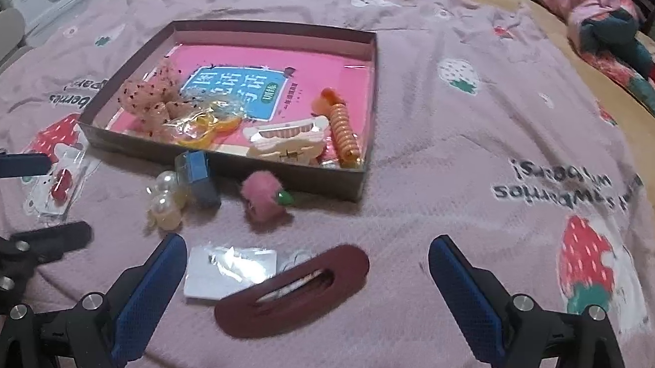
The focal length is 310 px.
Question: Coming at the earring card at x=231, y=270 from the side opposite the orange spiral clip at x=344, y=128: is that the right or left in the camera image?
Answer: Left.

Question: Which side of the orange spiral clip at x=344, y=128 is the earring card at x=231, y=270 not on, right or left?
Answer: Right.

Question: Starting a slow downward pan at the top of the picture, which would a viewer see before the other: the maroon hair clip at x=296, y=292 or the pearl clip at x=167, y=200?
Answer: The pearl clip.

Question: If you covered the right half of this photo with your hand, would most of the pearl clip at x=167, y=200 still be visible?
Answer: Yes.

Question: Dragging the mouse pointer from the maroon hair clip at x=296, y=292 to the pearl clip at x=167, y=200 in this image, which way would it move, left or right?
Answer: Left.

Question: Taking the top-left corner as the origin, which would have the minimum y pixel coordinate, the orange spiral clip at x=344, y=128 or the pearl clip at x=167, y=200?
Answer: The orange spiral clip.

